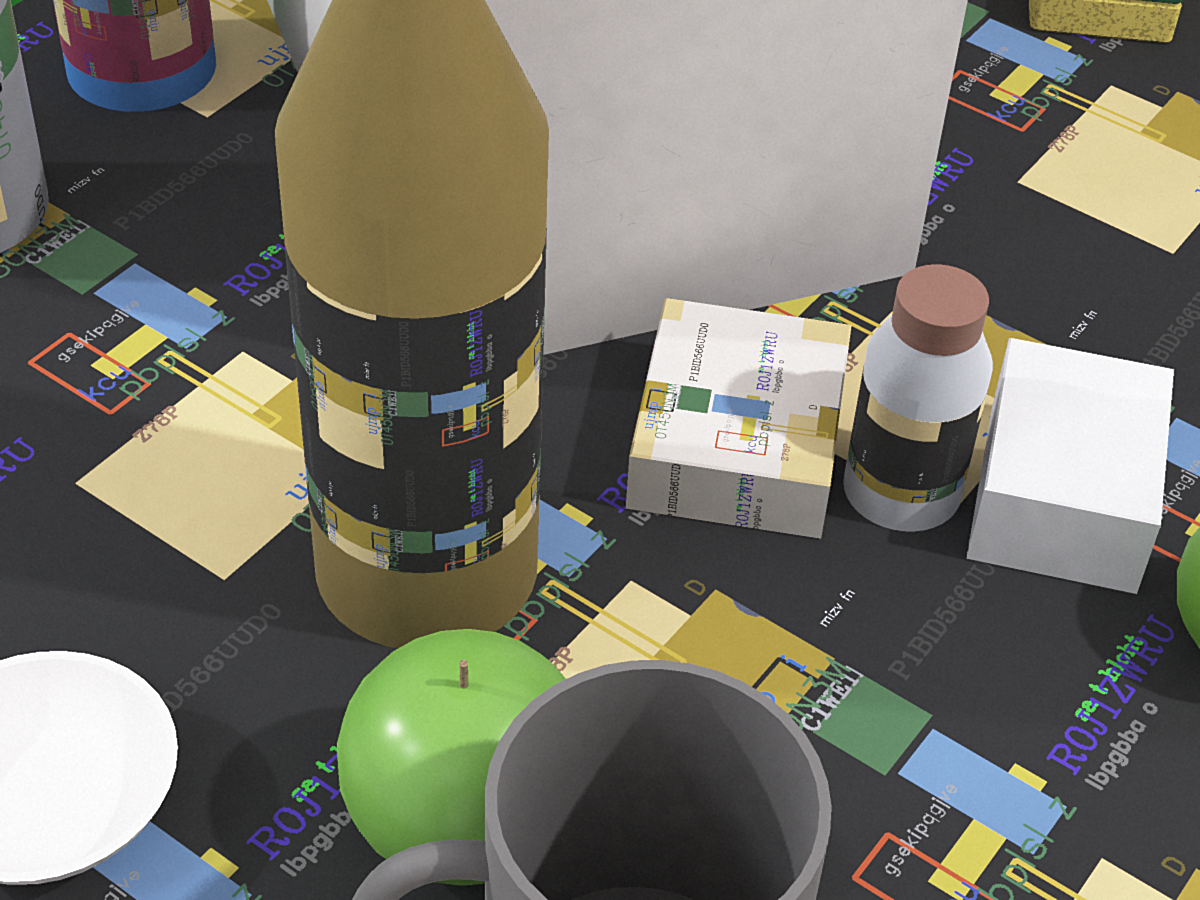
Q: How far away does the bottle at <920, 401> sit from the point where this was shot?
A. 69.5 cm
B. 39.5 cm
A: A. 69.5 cm
Q: between the surface at <343, 91> and the surface at <933, 366> which is further from camera
A. the surface at <343, 91>
B. the surface at <933, 366>
A: B. the surface at <933, 366>
Q: Kindly provide the distance between the box at <1073, 466> and the surface at <568, 210>.
A. 19.6 cm
B. 9.5 cm
C. 4.6 cm
A: A. 19.6 cm
Q: The box at <1073, 466> is how far from the camera?
A. 44.0 cm
B. 71.4 cm
A: B. 71.4 cm
Q: What's the distance from my viewpoint to the surface at <167, 560>?
A. 35.7 cm
B. 71.9 cm
C. 144.7 cm
A: B. 71.9 cm
